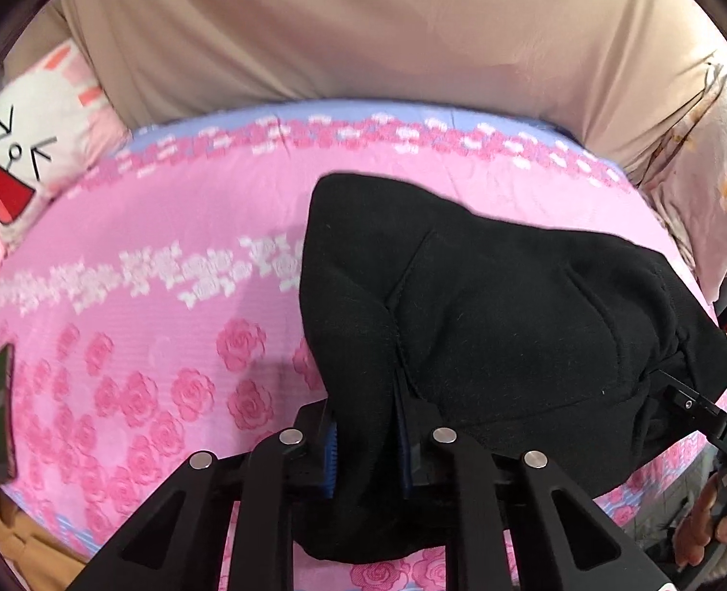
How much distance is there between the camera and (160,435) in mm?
144

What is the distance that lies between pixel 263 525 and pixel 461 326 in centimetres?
14.8

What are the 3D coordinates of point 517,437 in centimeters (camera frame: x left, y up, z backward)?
(-8.5, -7.8, -13.4)

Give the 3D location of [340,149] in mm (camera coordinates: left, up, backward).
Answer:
(31, 191, -354)

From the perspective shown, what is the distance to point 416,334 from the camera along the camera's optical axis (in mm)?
161

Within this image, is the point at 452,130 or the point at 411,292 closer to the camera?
the point at 411,292

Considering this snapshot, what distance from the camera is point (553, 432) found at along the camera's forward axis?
134 mm

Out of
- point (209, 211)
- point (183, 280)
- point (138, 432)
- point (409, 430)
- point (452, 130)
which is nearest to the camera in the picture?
point (409, 430)

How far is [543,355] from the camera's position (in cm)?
15.6

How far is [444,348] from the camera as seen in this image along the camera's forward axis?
6.31 inches

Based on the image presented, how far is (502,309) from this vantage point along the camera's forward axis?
0.17m

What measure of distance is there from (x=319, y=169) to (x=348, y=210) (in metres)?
0.16

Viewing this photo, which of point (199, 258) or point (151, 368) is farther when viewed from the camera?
point (199, 258)

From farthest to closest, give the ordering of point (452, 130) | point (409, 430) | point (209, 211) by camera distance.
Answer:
1. point (452, 130)
2. point (209, 211)
3. point (409, 430)

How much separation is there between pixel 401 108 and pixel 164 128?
469 mm

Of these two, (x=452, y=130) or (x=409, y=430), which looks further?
(x=452, y=130)

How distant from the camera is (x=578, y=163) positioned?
44.1 centimetres

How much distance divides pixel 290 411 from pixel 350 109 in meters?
0.48

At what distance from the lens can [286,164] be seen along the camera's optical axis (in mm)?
324

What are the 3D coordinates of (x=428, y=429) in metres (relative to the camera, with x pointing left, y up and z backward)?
(-0.019, -0.040, -0.081)

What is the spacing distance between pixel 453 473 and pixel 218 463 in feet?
0.21

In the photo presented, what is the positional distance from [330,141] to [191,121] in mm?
326

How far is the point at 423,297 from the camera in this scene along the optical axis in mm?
173
